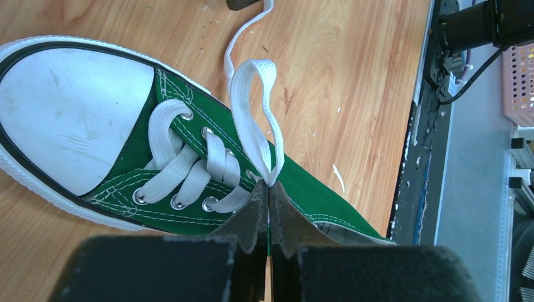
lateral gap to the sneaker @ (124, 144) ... 6.5 cm left
